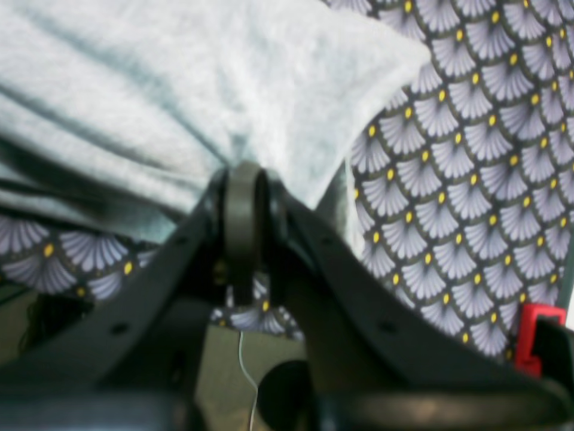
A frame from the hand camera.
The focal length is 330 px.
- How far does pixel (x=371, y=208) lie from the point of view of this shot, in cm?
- I'd say 20.5 cm.
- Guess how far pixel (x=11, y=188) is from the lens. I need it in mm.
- I'd say 141 mm.
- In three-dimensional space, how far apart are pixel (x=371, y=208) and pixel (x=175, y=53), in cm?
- ~13.8 cm
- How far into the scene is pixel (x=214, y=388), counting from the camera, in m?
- The depth is 0.871 m.
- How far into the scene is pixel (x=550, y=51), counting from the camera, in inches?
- Looks like 9.3 in.
